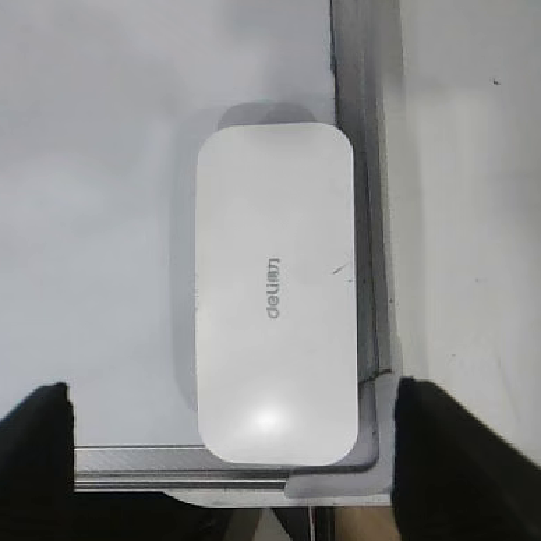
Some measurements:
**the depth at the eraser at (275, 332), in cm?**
26.6 centimetres.

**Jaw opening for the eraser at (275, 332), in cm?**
Somewhere near 6.3 centimetres.

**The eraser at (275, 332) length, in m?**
That's around 0.137 metres.

